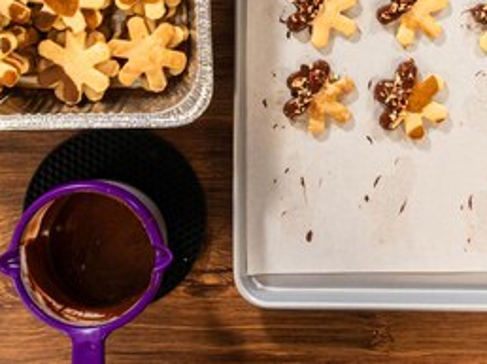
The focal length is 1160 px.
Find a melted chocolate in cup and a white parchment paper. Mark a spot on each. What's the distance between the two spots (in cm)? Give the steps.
Melted chocolate in cup: pixel (85, 259), depth: about 107.1 cm
White parchment paper: pixel (486, 97), depth: about 110.8 cm
Difference in the image plane: about 40.4 cm
Depth difference = 110.8 - 107.1 = 3.7 cm
Total distance = sqrt(difference in the image plane^2 + depth difference^2) = sqrt(40.4^2 + 3.7^2) = 40.6 cm
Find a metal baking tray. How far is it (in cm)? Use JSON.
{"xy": [250, 110], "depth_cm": 110.1}
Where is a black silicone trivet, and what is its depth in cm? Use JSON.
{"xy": [140, 174], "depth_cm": 109.3}
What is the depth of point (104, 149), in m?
1.09
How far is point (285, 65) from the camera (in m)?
1.10
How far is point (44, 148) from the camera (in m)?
1.10
